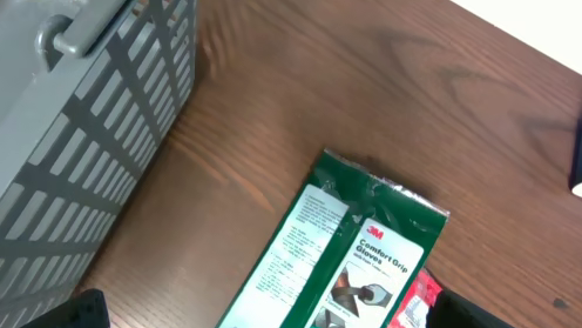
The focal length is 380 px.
Prompt: What's the distance from my viewpoint to the point at (277,120)? Answer in a sentence.
Response: It's about 43.2 centimeters away.

Prompt: Say how far the point at (317,51) is from the point at (69,78). Tell me briefly.
Response: Approximately 33.9 centimeters.

Prompt: How much farther off is the point at (365,48) than the point at (177,194)? Tell me briefly.
Response: By about 7.4 centimeters.

Prompt: Camera-to-point at (87,134) range? Tell me briefly.
Response: 19.7 centimeters from the camera.

Prompt: quick check: the point at (69,78) or the point at (509,222) closer to cam? Tell me briefly.
Response: The point at (69,78).

Prompt: The point at (317,51) — depth? Answer in a sentence.
Response: It's roughly 46.0 centimeters from the lens.

Prompt: Measure the straight-line distance from the point at (87,134) to the point at (177,194). Tell me briefly.
Response: About 20.4 centimeters, straight-line.

